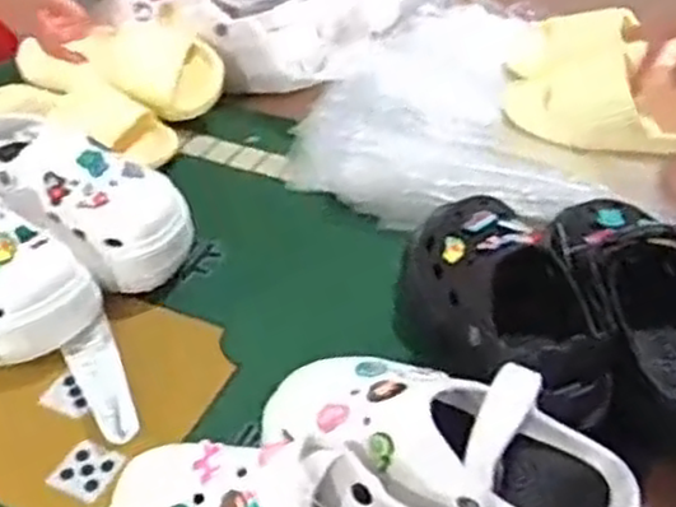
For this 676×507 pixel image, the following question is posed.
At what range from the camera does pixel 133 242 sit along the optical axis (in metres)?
0.77

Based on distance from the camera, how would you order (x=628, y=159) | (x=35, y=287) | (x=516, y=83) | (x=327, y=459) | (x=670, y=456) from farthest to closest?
1. (x=516, y=83)
2. (x=628, y=159)
3. (x=35, y=287)
4. (x=670, y=456)
5. (x=327, y=459)

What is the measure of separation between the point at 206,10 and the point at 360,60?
0.19 m

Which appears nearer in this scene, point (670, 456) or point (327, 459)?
point (327, 459)

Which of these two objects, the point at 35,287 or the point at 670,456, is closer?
the point at 670,456

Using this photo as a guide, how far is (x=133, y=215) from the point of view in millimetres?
782

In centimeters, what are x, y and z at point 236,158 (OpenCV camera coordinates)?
(-10.8, -10.1, 94.7)

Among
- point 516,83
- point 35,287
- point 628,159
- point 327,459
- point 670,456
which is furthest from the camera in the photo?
point 516,83

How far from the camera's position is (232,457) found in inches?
22.61

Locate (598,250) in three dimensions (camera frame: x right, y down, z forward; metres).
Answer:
(0.197, -0.002, 0.668)

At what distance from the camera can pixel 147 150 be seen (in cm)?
96.6

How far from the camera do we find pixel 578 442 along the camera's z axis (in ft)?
1.89

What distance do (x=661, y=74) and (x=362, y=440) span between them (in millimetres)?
528

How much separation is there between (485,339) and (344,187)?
317 mm

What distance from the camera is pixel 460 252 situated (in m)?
0.71

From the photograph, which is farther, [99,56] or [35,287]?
[99,56]

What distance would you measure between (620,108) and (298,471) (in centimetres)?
52.1

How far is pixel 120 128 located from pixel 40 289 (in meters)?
0.29

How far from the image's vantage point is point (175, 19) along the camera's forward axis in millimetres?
1038

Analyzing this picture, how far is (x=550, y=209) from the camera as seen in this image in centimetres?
81.1

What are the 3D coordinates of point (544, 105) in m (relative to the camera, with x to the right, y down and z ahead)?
(0.214, -0.154, 0.922)

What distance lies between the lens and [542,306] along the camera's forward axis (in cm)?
65.6

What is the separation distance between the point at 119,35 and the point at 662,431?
680 mm
